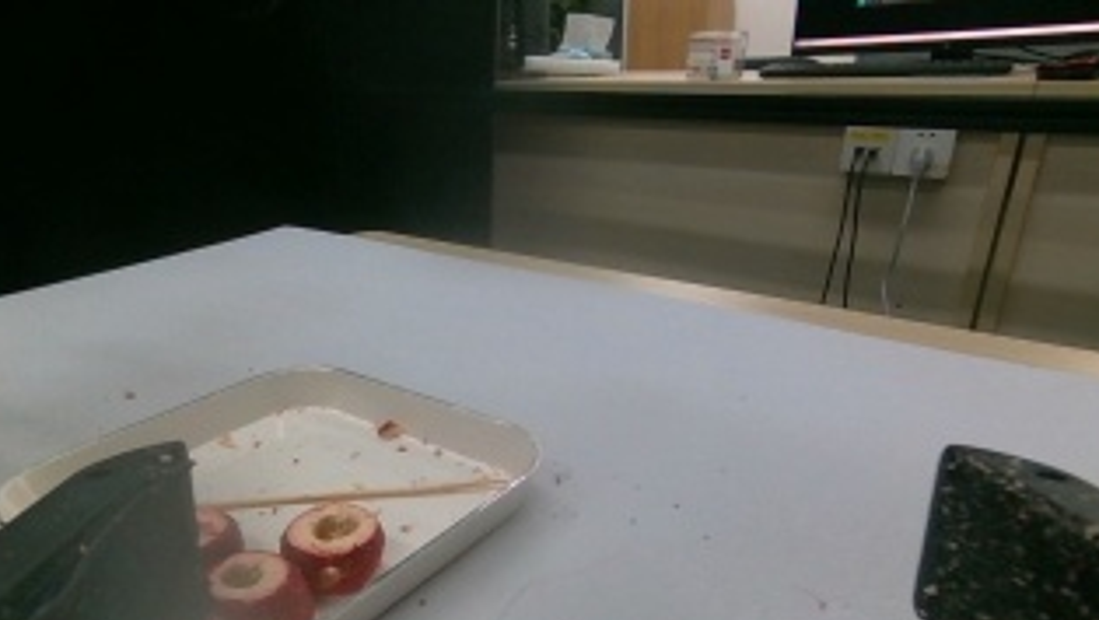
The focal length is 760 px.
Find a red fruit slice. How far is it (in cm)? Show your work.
Position in the image: (334, 534)
Endpoints: (281, 549), (383, 549)
Apparent span = 383 - 281 = 102 px
Physical span: about 3.0 cm
Distance from the camera = focal length * physical span / apparent span = 760 * 3.0 / 102 = 22.4 cm
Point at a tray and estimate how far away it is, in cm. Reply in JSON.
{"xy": [288, 436], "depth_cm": 32.2}
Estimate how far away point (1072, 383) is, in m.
0.346
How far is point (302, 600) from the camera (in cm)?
20.6
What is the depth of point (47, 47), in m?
1.162
